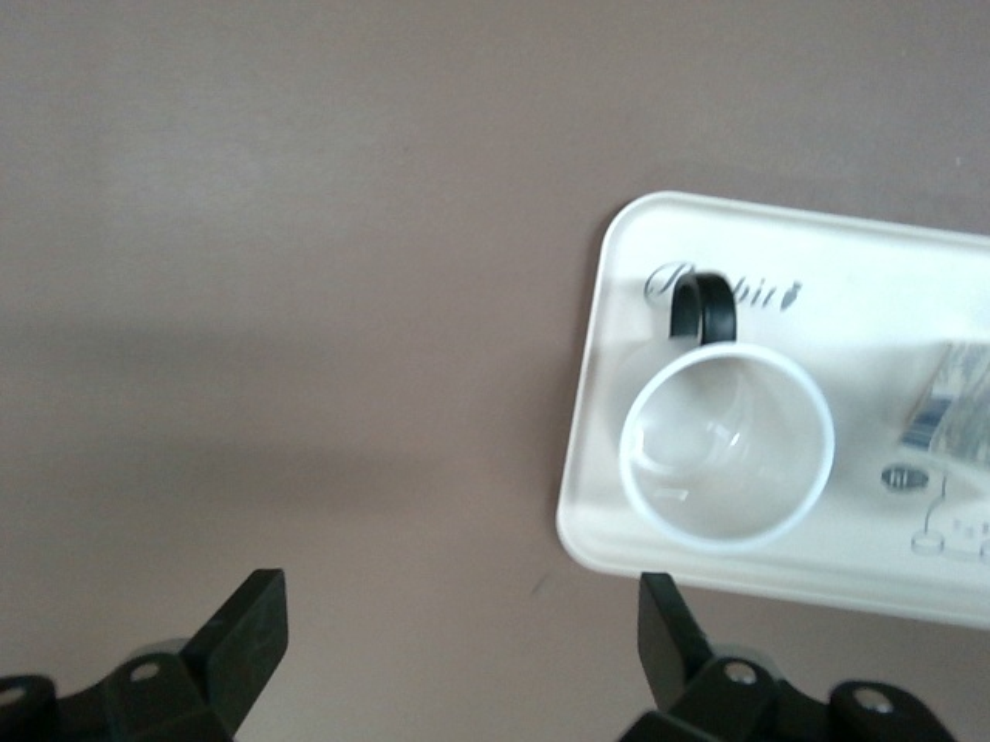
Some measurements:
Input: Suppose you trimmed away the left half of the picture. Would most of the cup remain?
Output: Yes.
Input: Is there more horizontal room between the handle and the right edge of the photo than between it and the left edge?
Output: No.
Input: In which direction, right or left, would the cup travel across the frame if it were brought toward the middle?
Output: Left.
